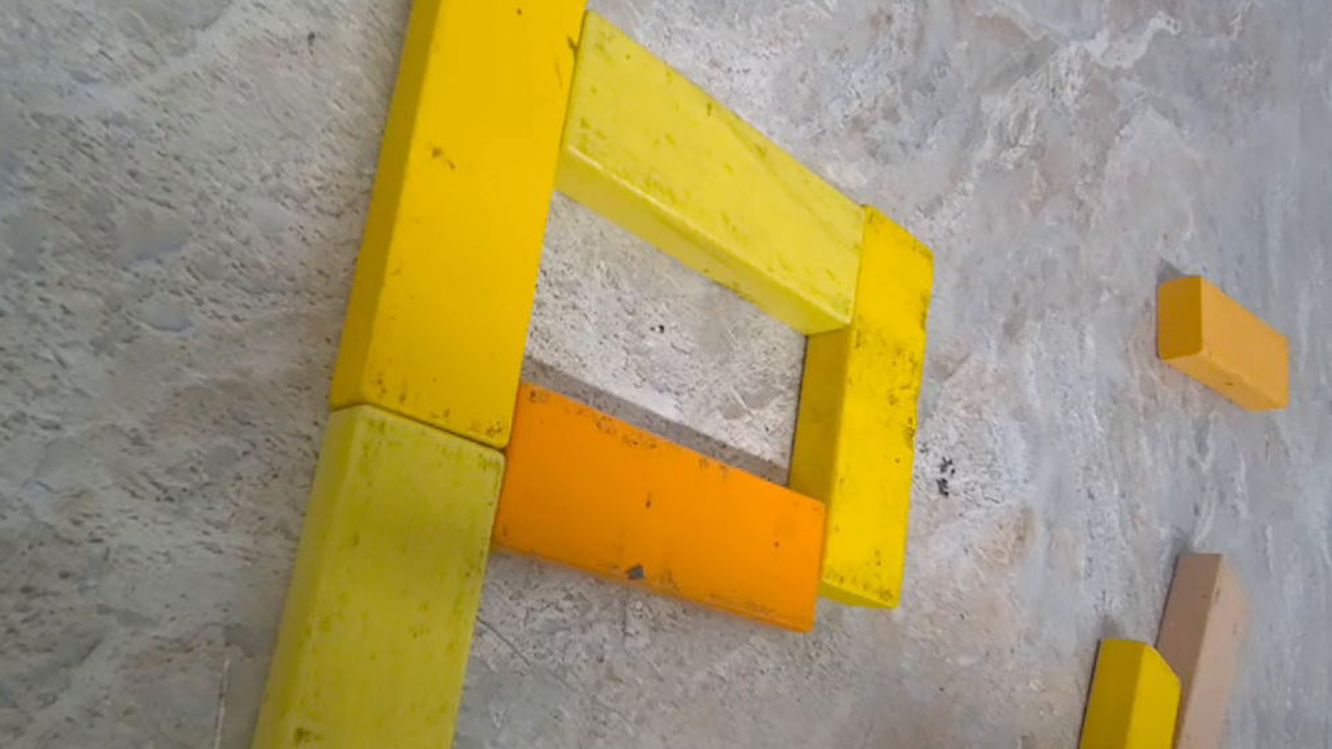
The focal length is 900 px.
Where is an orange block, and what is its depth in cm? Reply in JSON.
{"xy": [661, 525], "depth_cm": 17.2}
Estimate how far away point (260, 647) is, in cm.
14.0
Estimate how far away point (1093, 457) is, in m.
0.303
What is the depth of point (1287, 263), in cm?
42.5
